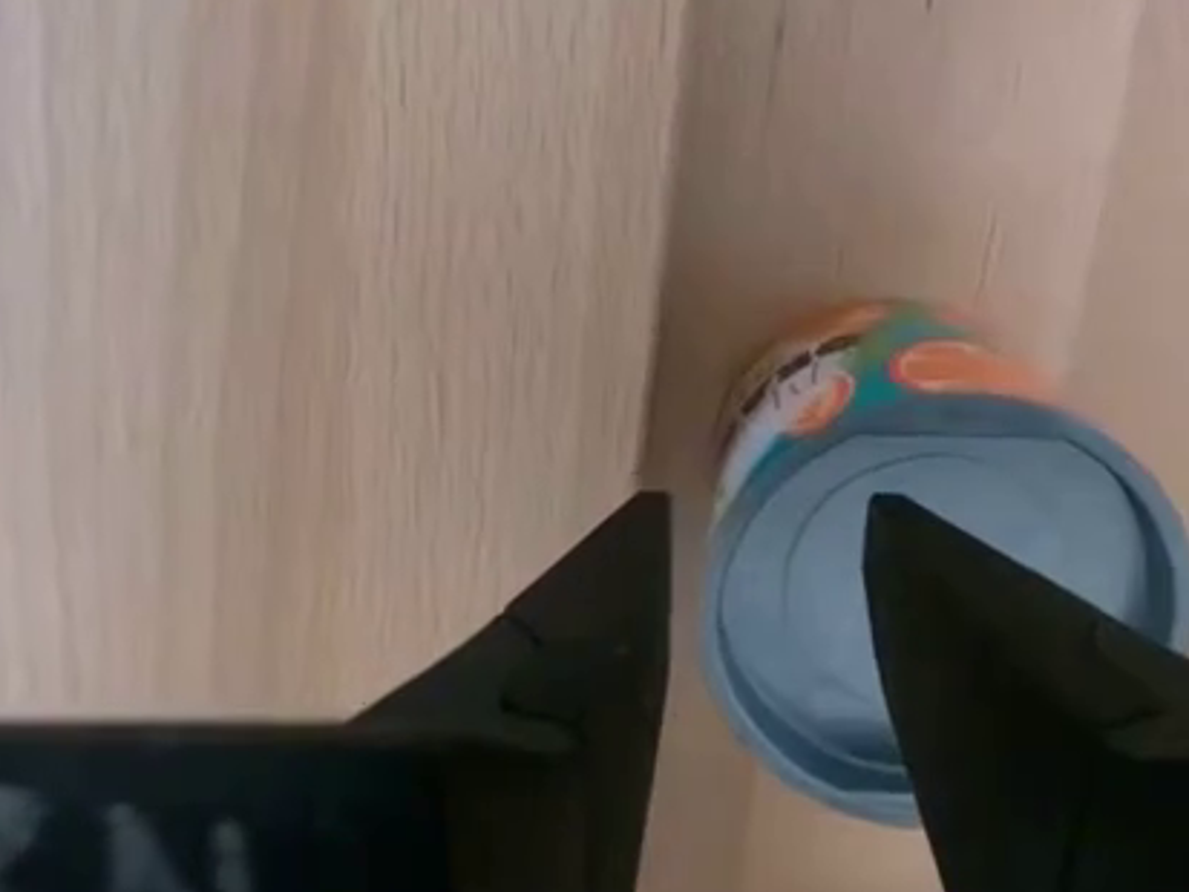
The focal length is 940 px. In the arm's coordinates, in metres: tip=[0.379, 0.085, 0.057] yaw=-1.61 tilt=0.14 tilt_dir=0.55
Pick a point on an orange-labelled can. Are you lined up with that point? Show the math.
Orange-labelled can: at (810, 585)
Spot straight below the gripper: (775, 513)
Gap right in the image ~ 0.004 m
Gap up in the image ~ -0.010 m
Image right, in the arm's axes = (cos(yaw), sin(yaw)) = (cos(-1.61), sin(-1.61)) = (-0.039, -0.999)
Image up, in the arm's axes = (-sin(yaw), cos(yaw)) = (0.999, -0.039)
Move = gap right * image right + gap up * image up = 0.004 * (-0.039, -0.999) + (-0.010) * (0.999, -0.039) = (-0.010, -0.004) m
New position = tip + move = (0.379, 0.085) + (-0.010, -0.004) = (0.369, 0.081) m
Length of the move = sqrt((-0.010)**2 + (-0.004)**2) = 0.011 m
Lined up (within 0.02 m)? 0.011 < 0.02, so yes
